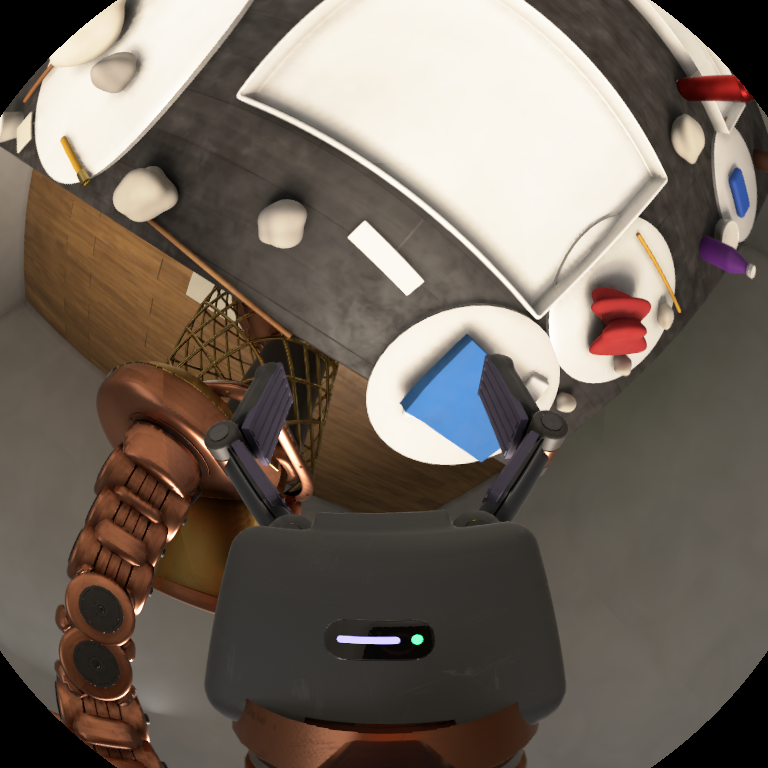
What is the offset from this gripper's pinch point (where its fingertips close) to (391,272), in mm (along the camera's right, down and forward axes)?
(12, -177, 295)

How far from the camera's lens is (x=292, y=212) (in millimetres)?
323

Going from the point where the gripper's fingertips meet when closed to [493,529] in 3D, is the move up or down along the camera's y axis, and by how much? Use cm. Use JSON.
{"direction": "down", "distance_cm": 3.4}

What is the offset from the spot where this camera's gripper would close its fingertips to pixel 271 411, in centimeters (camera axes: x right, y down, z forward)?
(-4.9, 1.5, -2.1)

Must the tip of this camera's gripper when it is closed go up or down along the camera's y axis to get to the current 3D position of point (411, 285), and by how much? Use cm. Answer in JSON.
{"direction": "up", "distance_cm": 15.9}

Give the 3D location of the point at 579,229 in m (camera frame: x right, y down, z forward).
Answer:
(0.346, -0.273, 0.361)

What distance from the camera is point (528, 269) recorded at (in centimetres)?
41.8

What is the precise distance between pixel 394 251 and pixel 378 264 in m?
0.033

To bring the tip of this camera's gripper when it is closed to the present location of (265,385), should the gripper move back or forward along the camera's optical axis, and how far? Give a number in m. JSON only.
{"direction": "back", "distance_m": 0.021}

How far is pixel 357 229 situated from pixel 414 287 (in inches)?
5.25

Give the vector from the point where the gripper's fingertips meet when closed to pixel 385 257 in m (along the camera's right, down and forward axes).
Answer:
(0.002, -0.197, 0.280)

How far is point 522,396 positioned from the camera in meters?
0.101

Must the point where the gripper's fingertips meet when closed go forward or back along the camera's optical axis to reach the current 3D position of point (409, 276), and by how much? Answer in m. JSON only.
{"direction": "forward", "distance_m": 0.298}

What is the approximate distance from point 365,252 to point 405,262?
2.58 inches

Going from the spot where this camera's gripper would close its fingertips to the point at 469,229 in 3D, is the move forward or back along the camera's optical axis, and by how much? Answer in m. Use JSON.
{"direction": "forward", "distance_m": 0.249}

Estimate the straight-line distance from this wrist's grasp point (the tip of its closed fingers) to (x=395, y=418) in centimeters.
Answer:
48.2

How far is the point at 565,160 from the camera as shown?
29.1 cm

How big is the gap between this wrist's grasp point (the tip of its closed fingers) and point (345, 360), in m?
0.415

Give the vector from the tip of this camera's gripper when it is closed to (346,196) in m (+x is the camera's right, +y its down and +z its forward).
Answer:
(-0.057, -0.283, 0.226)

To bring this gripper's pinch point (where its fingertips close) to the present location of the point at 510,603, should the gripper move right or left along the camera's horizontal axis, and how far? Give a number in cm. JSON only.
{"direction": "right", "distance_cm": 2.3}
